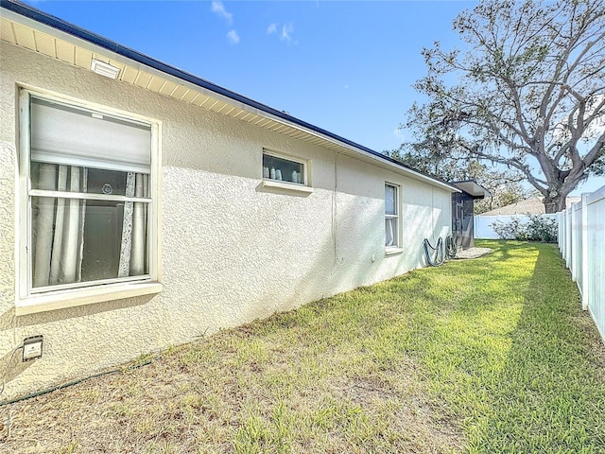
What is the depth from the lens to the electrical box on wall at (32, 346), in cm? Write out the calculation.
Edge pixels: (32, 336), (32, 359)
Physical span parallel to the image plane ≈ 22.0 cm
Apparent span = 359 − 336 = 23 px
Focal length ≈ 290 px
Distance = focal length × physical span ÷ apparent span = 290 × 22.0 ÷ 23 = 277.4 cm
